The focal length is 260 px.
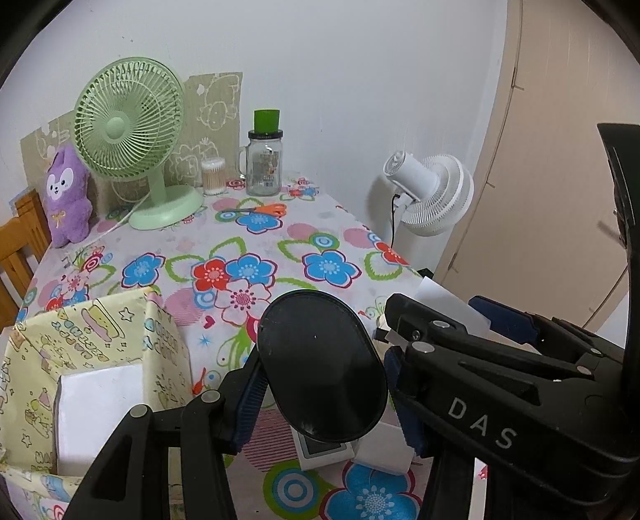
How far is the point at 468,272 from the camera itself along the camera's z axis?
1183 mm

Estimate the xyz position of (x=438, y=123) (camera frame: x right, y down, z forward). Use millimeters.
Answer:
(440, -531, 794)

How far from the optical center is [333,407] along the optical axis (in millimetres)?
93

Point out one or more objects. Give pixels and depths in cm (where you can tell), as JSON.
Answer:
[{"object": "wooden chair", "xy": [13, 250]}, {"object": "glass jar", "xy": [264, 167]}, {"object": "cotton swab tub", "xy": [213, 175], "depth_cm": 50.9}, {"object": "purple plush", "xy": [69, 196]}, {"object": "yellow patterned box", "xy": [96, 337]}, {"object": "white floor fan", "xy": [428, 192], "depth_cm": 70.0}]

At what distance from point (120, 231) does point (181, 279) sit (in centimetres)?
24.7

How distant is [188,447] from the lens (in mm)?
48

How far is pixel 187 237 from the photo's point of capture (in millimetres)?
395

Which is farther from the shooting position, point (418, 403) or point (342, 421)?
point (342, 421)

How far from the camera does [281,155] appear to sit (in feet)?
1.65

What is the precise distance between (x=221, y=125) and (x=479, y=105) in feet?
3.39

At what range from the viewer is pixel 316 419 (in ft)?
0.29

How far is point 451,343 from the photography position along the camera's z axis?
77 mm

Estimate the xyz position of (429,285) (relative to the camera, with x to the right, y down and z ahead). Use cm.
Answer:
(6.9, 1.5, 14.9)

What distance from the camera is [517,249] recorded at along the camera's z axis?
0.88 metres

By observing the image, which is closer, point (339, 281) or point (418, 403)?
point (418, 403)

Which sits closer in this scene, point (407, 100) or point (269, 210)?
point (269, 210)

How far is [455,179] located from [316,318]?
0.70 m

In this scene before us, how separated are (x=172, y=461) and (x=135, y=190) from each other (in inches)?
24.05
